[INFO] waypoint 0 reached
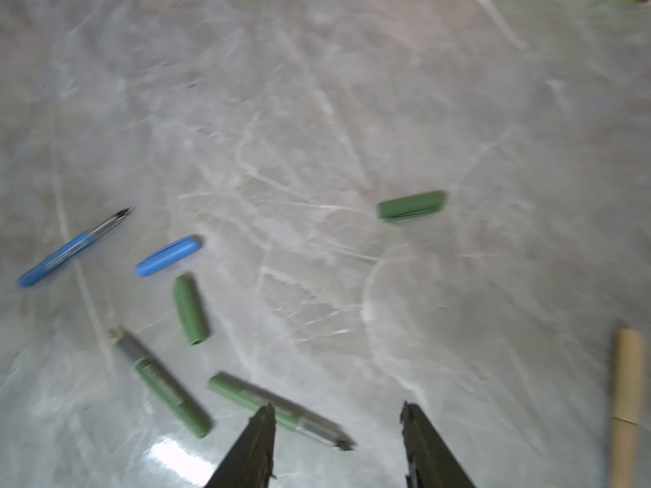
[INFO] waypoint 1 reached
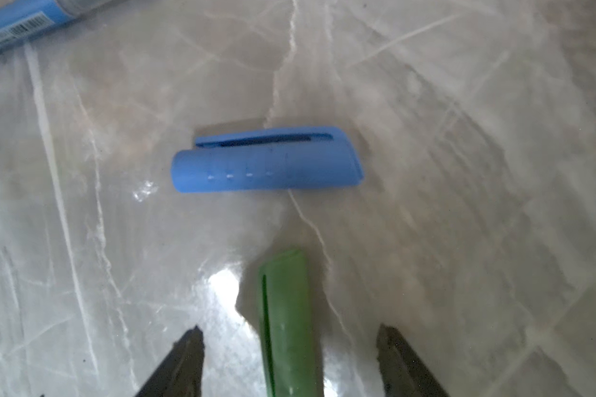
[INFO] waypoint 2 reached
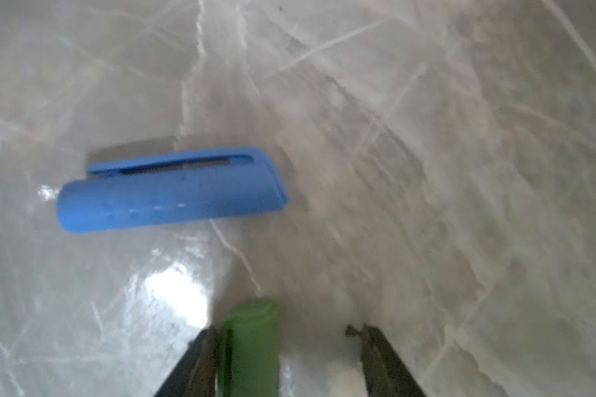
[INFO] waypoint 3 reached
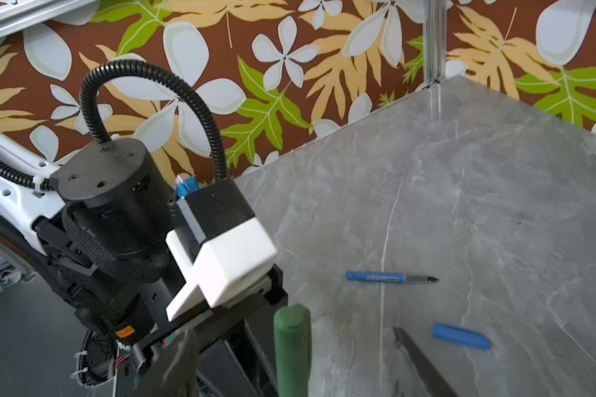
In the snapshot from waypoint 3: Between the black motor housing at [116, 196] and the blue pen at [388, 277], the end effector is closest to the black motor housing.
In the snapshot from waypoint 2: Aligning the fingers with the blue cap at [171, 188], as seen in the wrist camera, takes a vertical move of 0.05 m up.
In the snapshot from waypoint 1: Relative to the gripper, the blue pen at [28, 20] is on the left.
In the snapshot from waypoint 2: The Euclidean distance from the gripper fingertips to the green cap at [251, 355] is 0.01 m.
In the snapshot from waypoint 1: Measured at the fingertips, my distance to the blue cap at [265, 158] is 0.05 m.
